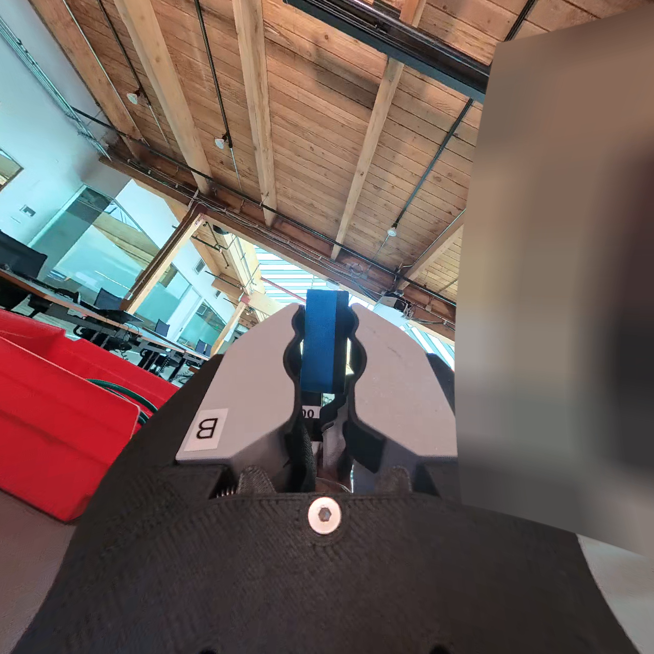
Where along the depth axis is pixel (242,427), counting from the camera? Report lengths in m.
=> That's 0.07 m.
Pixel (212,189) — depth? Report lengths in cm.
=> Maybe 474 cm.
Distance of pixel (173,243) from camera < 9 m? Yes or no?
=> Yes
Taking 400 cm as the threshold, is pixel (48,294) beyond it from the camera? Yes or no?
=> No
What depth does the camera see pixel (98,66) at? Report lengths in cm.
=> Approximately 353 cm.
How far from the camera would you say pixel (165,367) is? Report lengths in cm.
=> Somewhere near 444 cm.
